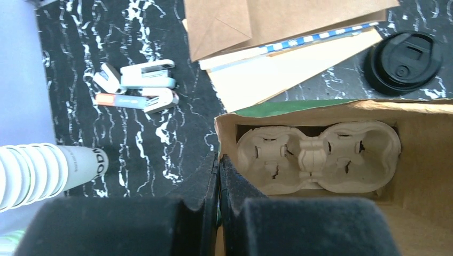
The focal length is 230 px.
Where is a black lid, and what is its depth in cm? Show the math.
Location: (403, 61)
Edge pixels: (390, 37), (416, 88)
Apparent span = √((416 − 390)² + (88 − 37)²) = 57 px
Real span ≈ 8.2 cm
Distance = focal length × real span ÷ apparent span = 230 × 8.2 ÷ 57 = 33.1 cm
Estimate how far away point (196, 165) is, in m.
0.426
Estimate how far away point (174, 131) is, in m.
0.436
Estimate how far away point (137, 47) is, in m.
0.458
